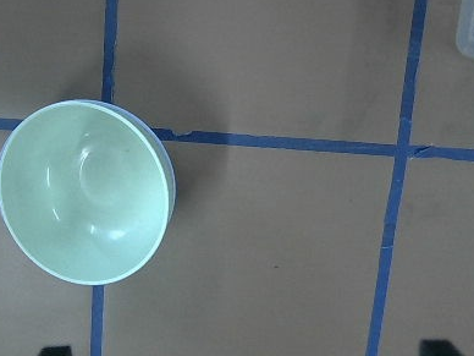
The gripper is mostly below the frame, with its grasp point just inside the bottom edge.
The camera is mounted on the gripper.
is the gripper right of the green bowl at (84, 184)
yes
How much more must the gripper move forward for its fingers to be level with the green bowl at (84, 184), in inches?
12.4 inches
